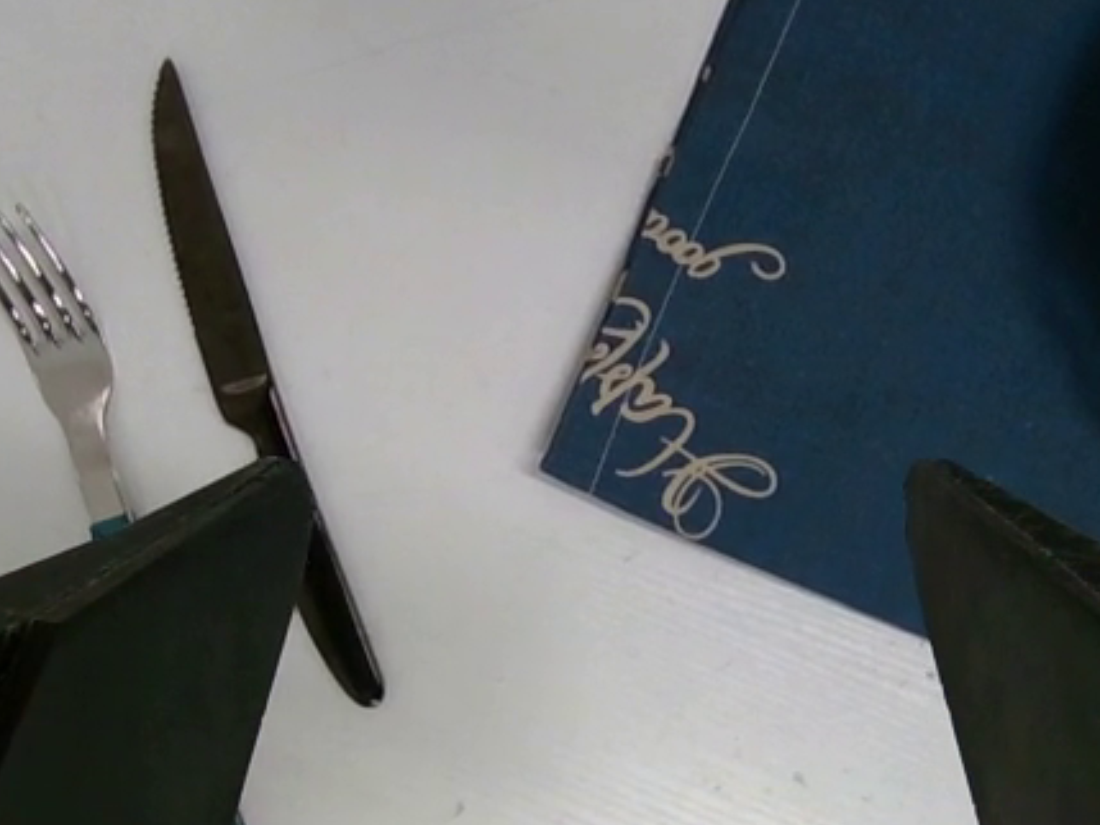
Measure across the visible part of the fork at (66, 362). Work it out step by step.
Real size ~ 2.4 cm
Opposite edges: (34, 377), (103, 345)
Size in pixels = sqrt((103 - 34)**2 + (377 - 345)**2) = 76 px
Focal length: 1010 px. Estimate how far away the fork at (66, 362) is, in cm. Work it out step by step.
Depth = focal length * real size / size in pixels = 1010 * 2.4 / 76 = 31.9 cm
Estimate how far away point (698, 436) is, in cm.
32.9
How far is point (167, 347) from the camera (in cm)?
31.9
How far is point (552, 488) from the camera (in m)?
0.329
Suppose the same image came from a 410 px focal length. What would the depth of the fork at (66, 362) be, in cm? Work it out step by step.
Depth = focal length * real size / size in pixels = 410 * 2.4 / 76 = 12.9 cm
